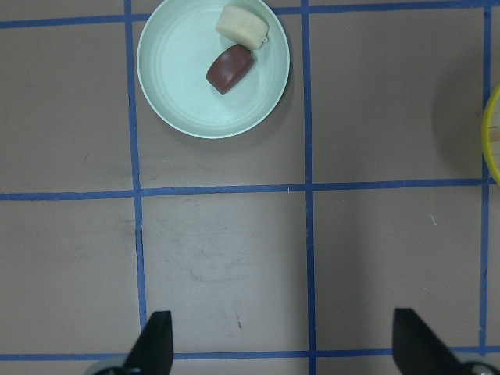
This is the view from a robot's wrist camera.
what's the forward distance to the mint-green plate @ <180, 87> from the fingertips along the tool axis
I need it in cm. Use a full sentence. The along-axis distance from the fingertips to the mint-green plate works out to 35.3 centimeters.
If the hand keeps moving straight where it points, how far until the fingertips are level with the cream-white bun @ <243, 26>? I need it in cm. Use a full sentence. In the gripper's forward direction, the gap from the tips to the cream-white bun @ <243, 26> measures 33.0 centimeters.
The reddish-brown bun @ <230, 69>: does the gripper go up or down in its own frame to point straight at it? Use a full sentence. For pointing at the reddish-brown bun @ <230, 69>, the required vertical shift in the gripper's own frame is up.
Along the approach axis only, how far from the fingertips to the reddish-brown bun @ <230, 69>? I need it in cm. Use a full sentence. In the pointing direction, the distance still to close between the jaws and the reddish-brown bun @ <230, 69> is 31.6 centimeters.
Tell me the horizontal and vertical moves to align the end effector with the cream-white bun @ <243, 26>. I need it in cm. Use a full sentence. Depth aside, aligning with the cream-white bun @ <243, 26> needs a move of 2.4 centimeters left and 23.4 centimeters up.
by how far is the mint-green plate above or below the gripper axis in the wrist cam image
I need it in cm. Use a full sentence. In the tool frame, the mint-green plate's up/down displacement from the approach line is 16.1 centimeters up.
